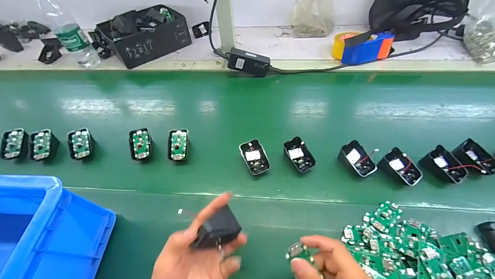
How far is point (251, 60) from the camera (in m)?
0.589
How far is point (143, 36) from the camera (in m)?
0.683
